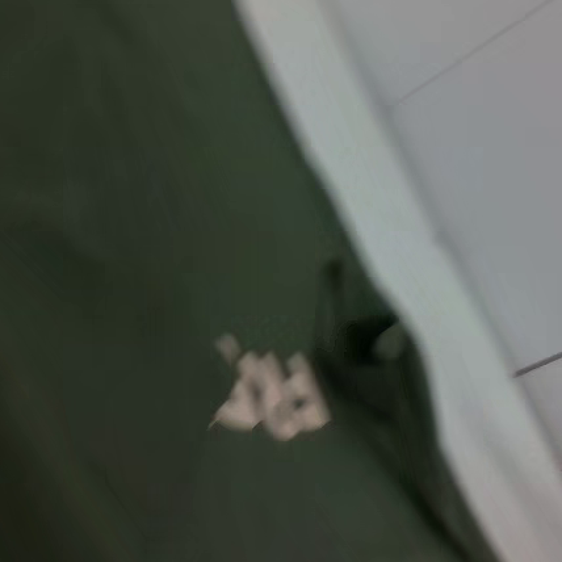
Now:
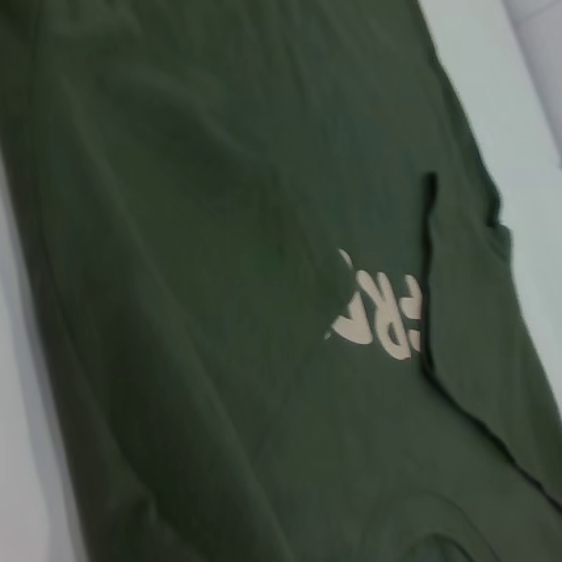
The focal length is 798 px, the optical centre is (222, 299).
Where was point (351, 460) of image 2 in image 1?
[244, 546]
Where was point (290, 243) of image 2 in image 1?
[168, 338]
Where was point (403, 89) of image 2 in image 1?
[274, 181]
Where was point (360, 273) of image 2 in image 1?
[246, 356]
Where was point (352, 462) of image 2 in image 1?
[245, 548]
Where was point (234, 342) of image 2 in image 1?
[113, 442]
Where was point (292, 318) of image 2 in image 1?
[174, 411]
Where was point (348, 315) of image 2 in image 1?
[232, 401]
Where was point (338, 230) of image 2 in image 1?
[217, 320]
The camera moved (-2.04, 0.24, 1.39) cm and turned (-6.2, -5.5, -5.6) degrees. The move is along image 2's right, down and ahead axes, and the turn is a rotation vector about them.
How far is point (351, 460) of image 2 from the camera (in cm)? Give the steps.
In image 1: (244, 546)
Lens distortion: small
With the camera's turn undone = (244, 546) rotated by (6.2, 5.5, 5.6) degrees = (300, 460)
Parallax in x = 300 - 351 = -51 px
Pixels from centre = 300 - 222 = 78 px
Depth = (focal length * move right - pixels from centre * move ahead) / parallax = (798 * (-2.04) - 78 * 1.39) / (-51) = (-1627.92 - 108.42) / (-51) = -1736.34 / (-51) = 34.0 cm
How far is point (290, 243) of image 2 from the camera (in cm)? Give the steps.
In image 1: (168, 338)
Lens distortion: small
With the camera's turn undone = (168, 338) rotated by (6.2, 5.5, 5.6) degrees = (245, 250)
Parallax in x = 245 - 290 = -45 px
Pixels from centre = 245 - 222 = 23 px
Depth = (focal length * move right - pixels from centre * move ahead) / parallax = (798 * (-2.04) - 23 * 1.39) / (-45) = (-1627.92 - 31.97) / (-45) = -1659.89 / (-45) = 36.9 cm
